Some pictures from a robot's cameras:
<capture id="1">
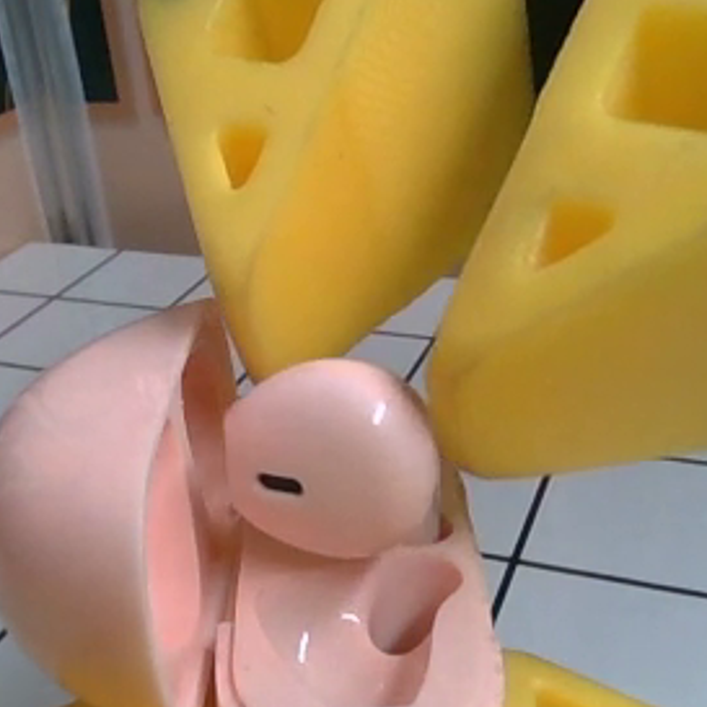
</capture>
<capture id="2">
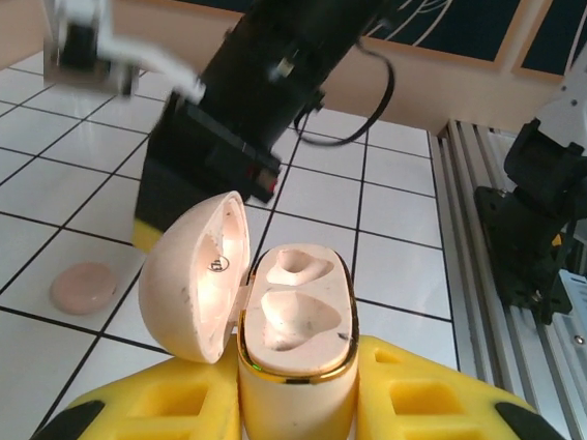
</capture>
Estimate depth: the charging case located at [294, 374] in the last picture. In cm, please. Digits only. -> 6.4
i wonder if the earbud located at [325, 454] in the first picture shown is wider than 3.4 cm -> No.
